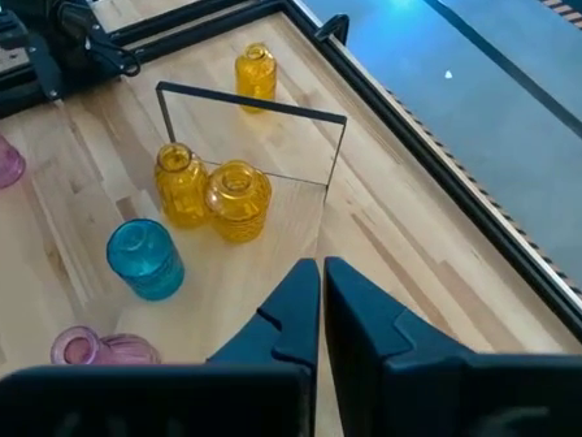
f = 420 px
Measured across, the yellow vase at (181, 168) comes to 5.0 centimetres.
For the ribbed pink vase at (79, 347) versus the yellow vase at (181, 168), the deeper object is the yellow vase.
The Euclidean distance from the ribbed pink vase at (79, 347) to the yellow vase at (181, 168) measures 19.2 centimetres.
